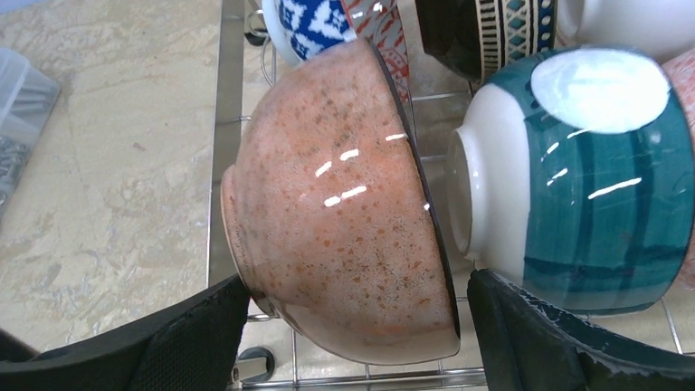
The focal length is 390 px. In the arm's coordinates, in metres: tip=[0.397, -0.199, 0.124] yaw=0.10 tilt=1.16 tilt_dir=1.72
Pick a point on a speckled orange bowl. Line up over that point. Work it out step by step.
Speckled orange bowl: at (334, 236)
Going straight down, the gripper lands at: (366, 278)
Gap right in the picture ≈ -0.001 m
Gap up in the picture ≈ 0.005 m
Picture right, in the arm's axes = (cos(yaw), sin(yaw)) = (cos(0.10), sin(0.10)) = (0.995, 0.100)
Picture up, in the arm's axes = (-sin(yaw), cos(yaw)) = (-0.100, 0.995)
Move = gap right * picture right + gap up * picture up = -0.001 * (0.995, 0.100) + 0.005 * (-0.100, 0.995) = (-0.001, 0.005) m
Goal = tip + move = (0.397, -0.199) + (-0.001, 0.005) = (0.396, -0.194) m
Length of the move = sqrt((-0.001)^2 + 0.005^2) = 0.005 m
Lined up before the move (within 0.02 m)? 0.005 < 0.02, so yes
